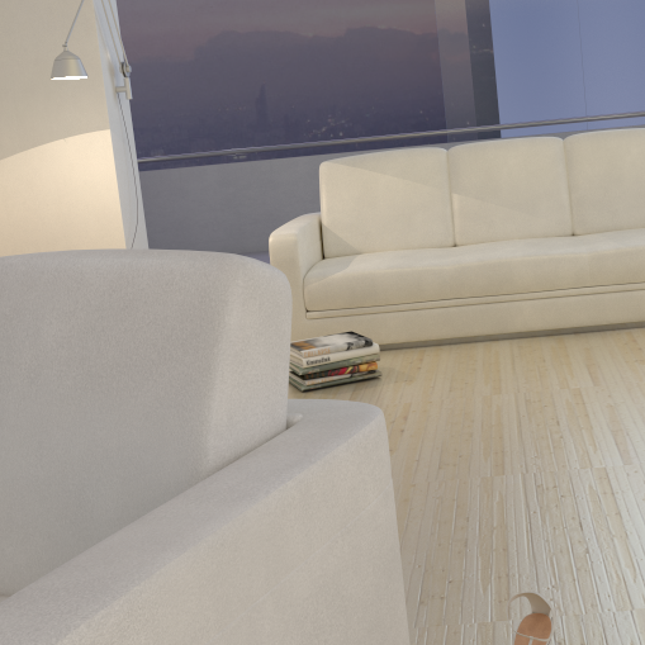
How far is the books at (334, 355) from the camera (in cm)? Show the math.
Endpoints: (289, 358), (380, 351)
Actual size ≈ 36.3 cm
Size in pixels = √((380 - 289)² + (358 - 351)²) = 91 px
Focal length ≈ 1120 px
Distance = focal length · actual size / size in pixels = 1120 · 36.3 / 91 = 446.8 cm
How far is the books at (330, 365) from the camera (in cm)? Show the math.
Endpoints: (290, 370), (378, 360)
Actual size ≈ 35.6 cm
Size in pixels = √((378 - 290)² + (370 - 360)²) = 89 px
Distance = focal length · actual size / size in pixels = 1120 · 35.6 / 89 = 448.0 cm
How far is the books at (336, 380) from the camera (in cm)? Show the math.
Endpoints: (289, 381), (380, 377)
Actual size ≈ 36.4 cm
Size in pixels = √((380 - 289)² + (381 - 377)²) = 91 px
Distance = focal length · actual size / size in pixels = 1120 · 36.4 / 91 = 448.0 cm
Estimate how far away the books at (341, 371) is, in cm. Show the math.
Endpoints: (293, 379), (378, 368)
Actual size ≈ 34.2 cm
Size in pixels = √((378 - 293)² + (379 - 368)²) = 86 px
Distance = focal length · actual size / size in pixels = 1120 · 34.2 / 86 = 445.4 cm
